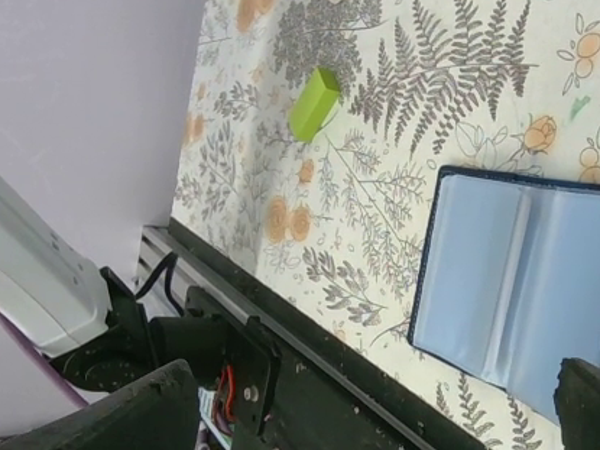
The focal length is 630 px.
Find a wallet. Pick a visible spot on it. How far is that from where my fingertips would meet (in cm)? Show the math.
Where the fingertips would meet: at (377, 372), depth ≈ 14.9 cm
Wallet: at (564, 262), depth ≈ 26.6 cm
Forward = object depth - fingertip depth = 26.6 - 14.9 = 11.7 cm
Right of the fingertips ≈ 7.9 cm
Down from the fingertips ≈ -3.2 cm
Total distance = √(forward² + right² + down²) = √(11.7² + 7.9² + (-3.2)²) = 14.5 cm
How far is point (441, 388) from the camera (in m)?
0.345
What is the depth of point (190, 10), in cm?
74.1
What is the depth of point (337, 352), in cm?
43.4
